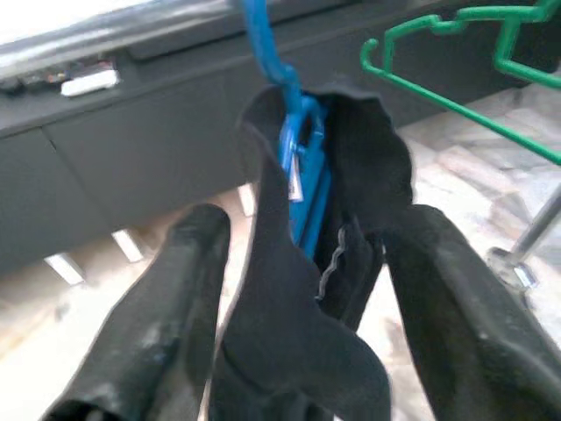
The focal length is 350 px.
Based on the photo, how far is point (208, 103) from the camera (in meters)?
0.633

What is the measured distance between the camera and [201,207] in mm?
101

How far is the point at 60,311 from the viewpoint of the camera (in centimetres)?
85.2

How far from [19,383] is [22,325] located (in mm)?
147

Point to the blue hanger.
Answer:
[302, 167]

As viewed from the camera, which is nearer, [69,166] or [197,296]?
[197,296]

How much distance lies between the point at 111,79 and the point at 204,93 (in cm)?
15.8

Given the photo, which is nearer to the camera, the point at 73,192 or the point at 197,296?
the point at 197,296

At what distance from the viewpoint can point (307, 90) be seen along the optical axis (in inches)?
5.04

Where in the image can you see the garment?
(289, 352)

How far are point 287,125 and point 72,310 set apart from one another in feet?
3.049

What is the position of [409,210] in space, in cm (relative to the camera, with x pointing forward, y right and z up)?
(9.7, 3.6, 0.1)

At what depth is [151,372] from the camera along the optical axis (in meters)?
0.063

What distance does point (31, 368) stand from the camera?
76.5cm

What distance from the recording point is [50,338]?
80.9cm

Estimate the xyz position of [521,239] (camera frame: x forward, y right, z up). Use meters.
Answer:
(0.461, 0.317, -0.032)

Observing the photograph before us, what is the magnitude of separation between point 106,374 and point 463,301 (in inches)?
2.52

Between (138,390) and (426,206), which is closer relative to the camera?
(138,390)

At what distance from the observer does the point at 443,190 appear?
0.949m
